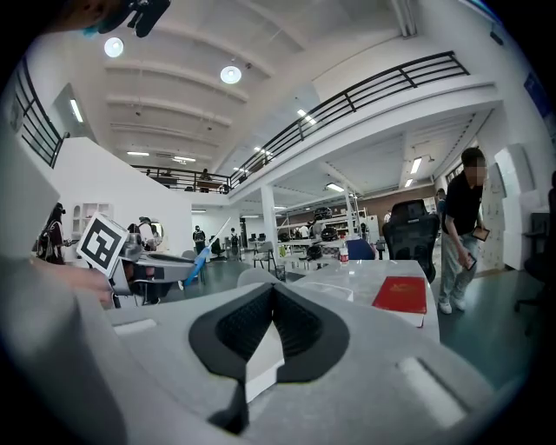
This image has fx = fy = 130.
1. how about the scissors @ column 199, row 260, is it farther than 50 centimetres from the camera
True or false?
false
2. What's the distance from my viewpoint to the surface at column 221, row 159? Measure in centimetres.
612.2
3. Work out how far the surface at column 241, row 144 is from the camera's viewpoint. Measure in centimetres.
507.2
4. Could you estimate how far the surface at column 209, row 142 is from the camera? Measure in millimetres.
5735
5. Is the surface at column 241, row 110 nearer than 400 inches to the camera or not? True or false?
true
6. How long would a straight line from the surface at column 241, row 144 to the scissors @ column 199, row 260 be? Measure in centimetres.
603.5
